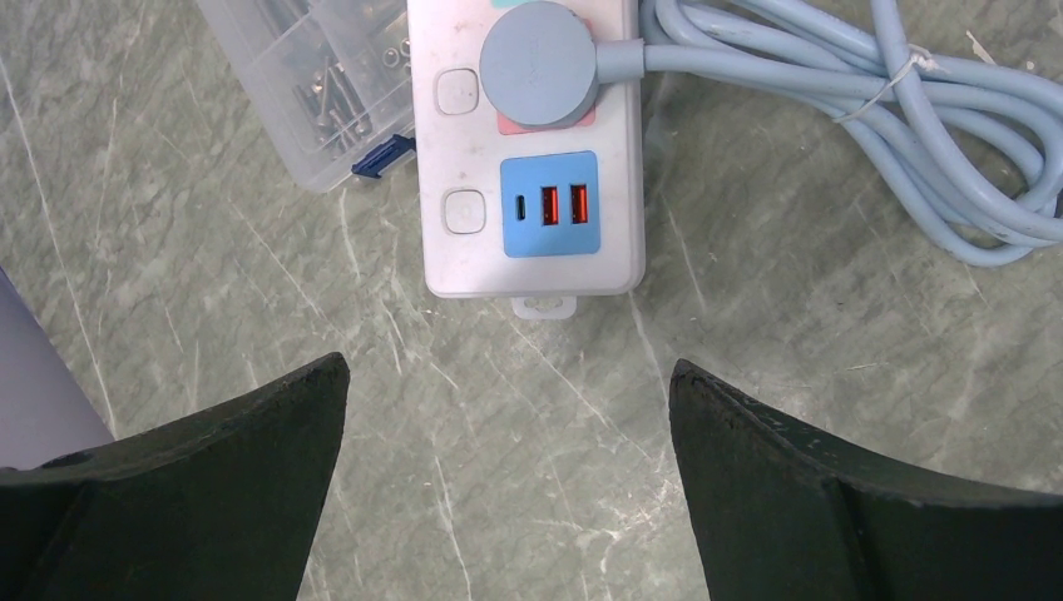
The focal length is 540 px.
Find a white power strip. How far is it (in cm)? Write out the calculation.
Location: (533, 232)
Endpoints: (419, 163), (641, 149)
Size in pixels = sqrt((641 - 419)**2 + (163 - 149)**2) = 222 px
Physical size ~ 7.8 cm
Depth = focal length * physical size / size in pixels = 540 * 7.8 / 222 = 19.0 cm
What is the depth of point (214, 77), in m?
0.306
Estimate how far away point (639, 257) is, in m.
0.182
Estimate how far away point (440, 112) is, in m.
0.191
